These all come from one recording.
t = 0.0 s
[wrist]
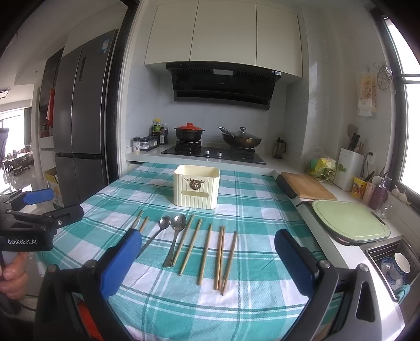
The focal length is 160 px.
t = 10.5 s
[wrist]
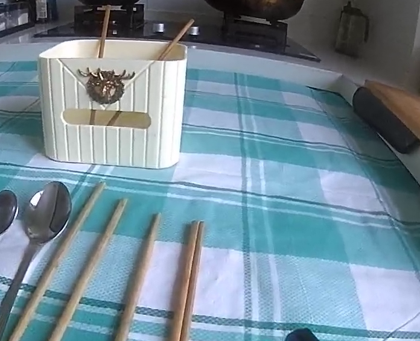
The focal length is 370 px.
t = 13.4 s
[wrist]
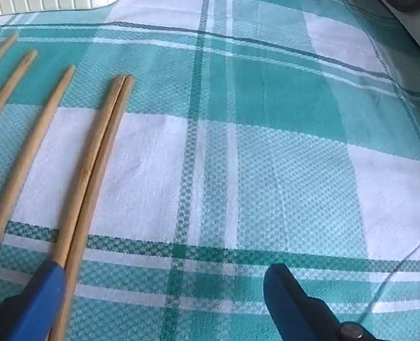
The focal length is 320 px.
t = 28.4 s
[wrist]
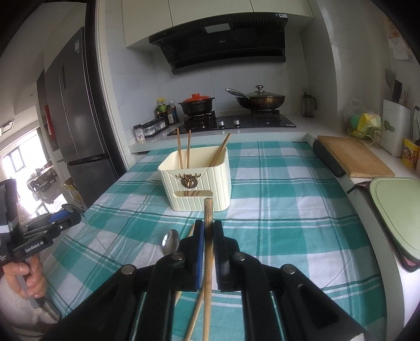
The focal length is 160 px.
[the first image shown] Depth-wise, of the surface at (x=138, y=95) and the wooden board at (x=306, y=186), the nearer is the wooden board at (x=306, y=186).
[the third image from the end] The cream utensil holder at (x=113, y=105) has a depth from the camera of 14.8 inches.
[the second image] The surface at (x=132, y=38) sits 34.4 inches from the camera.
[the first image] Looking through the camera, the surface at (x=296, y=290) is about 10.2 inches away.
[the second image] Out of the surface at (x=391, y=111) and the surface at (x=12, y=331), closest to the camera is the surface at (x=12, y=331).
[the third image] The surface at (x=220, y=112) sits 7.2 inches from the camera.
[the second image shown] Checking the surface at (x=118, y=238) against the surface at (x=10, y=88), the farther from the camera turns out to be the surface at (x=10, y=88).
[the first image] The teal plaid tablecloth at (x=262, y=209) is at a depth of 23.7 inches.
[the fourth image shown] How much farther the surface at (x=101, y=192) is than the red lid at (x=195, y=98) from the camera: 9.5 inches.
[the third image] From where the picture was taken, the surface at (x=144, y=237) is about 5.2 inches away.
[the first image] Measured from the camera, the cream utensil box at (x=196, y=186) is 21.7 inches away.
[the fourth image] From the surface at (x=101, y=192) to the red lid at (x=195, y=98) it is 42.7 inches.
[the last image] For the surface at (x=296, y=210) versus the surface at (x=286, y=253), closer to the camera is the surface at (x=286, y=253).
